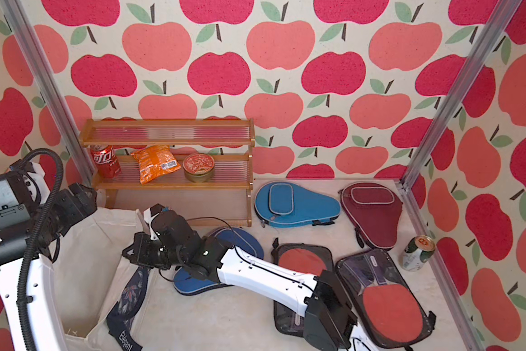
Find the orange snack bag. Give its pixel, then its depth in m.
(155, 161), 1.006 m
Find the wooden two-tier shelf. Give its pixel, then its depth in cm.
(216, 154), 119.6 cm
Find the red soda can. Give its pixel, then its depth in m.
(104, 158), 0.957 m
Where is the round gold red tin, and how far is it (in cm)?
(197, 168), 100.3 cm
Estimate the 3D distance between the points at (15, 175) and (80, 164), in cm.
70.3
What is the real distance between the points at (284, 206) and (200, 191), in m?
0.316
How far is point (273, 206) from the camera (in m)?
1.101
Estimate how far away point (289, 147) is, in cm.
117.0
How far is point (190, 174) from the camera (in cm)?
99.3
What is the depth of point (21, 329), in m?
0.396
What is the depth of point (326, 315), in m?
0.541
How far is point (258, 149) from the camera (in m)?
1.170
